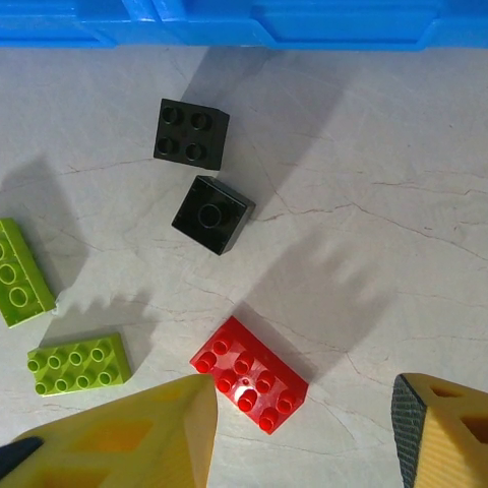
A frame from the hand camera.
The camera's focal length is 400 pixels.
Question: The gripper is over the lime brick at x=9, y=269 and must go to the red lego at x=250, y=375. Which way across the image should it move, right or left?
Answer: Right.

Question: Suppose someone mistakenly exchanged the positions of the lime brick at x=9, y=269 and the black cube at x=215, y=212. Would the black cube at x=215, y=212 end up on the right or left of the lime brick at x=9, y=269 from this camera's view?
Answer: Left.

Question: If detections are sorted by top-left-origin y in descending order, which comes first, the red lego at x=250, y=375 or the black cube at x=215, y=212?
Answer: The red lego.

